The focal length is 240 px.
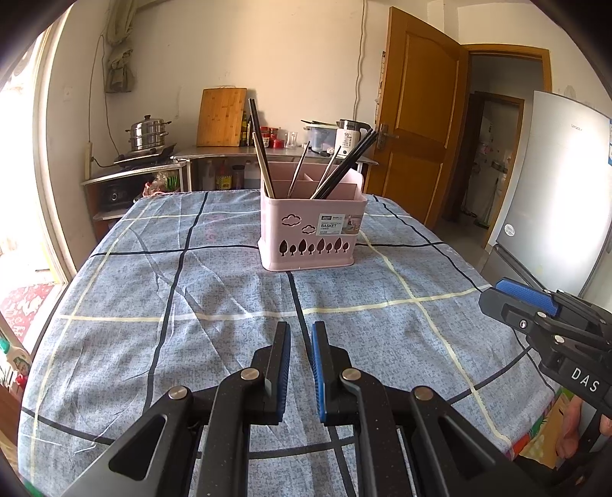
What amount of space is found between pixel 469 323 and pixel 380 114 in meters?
1.420

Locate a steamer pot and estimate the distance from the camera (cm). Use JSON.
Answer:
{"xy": [147, 133], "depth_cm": 98.4}

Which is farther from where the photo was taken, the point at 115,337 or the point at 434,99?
the point at 434,99

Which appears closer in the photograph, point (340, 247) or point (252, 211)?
point (340, 247)

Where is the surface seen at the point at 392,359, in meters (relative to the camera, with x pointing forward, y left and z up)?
(0.229, -0.096, -0.099)

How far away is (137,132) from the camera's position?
37.34 inches

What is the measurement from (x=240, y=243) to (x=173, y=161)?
103.1 cm

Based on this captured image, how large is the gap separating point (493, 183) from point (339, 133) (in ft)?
10.690

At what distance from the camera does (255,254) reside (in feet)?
1.213

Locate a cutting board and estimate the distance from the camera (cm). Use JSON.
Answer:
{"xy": [220, 116], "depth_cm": 125.8}

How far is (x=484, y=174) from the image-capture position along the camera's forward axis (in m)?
2.573

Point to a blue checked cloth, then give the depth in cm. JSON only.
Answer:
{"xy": [191, 290], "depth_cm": 27.9}

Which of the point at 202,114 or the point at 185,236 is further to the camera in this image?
the point at 202,114

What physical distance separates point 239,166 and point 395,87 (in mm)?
1182

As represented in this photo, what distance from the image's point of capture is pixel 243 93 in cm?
120.8

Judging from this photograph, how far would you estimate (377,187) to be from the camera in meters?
1.507

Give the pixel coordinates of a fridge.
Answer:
(562,183)

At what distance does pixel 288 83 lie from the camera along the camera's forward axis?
126.5cm

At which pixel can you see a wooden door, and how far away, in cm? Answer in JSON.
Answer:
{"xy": [416, 126], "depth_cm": 126.7}

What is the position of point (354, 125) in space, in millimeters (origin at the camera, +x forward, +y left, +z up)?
(1145, -295, 815)

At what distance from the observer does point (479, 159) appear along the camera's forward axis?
95.59 inches

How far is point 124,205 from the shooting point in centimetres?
112.7

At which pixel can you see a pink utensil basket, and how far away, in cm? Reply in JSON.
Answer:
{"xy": [310, 233], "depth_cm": 32.3}
